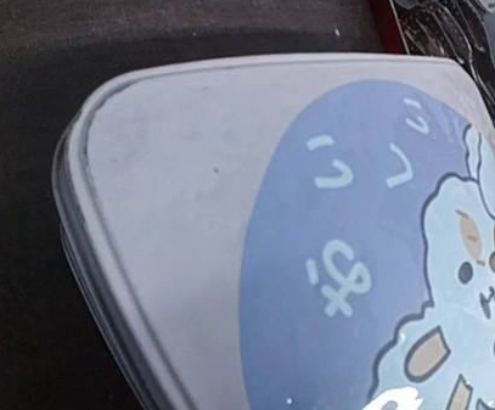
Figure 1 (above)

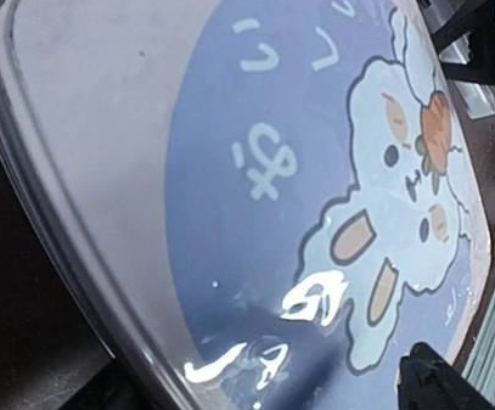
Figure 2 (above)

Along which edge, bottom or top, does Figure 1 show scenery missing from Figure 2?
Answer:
Top
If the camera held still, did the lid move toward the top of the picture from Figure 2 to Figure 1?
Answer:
No
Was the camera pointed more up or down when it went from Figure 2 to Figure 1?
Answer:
Up
